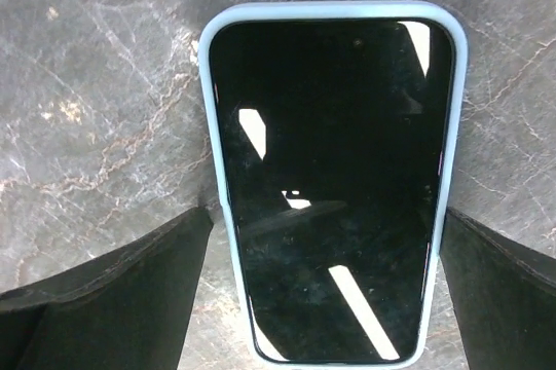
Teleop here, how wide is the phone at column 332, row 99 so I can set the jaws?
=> Roughly 7.6 centimeters
